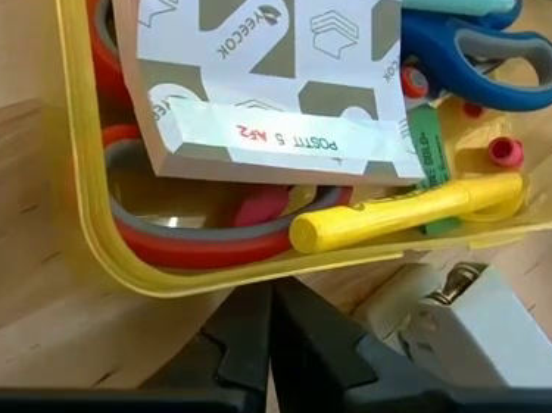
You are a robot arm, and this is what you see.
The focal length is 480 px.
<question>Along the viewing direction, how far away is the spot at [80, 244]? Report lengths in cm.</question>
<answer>10.4 cm</answer>
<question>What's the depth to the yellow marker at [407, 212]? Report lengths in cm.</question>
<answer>12.6 cm</answer>
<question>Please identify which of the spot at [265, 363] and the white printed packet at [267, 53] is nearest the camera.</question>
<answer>the spot at [265, 363]</answer>
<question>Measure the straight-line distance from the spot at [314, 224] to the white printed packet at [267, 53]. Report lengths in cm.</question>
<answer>4.0 cm</answer>
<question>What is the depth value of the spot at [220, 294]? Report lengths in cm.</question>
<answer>12.2 cm</answer>
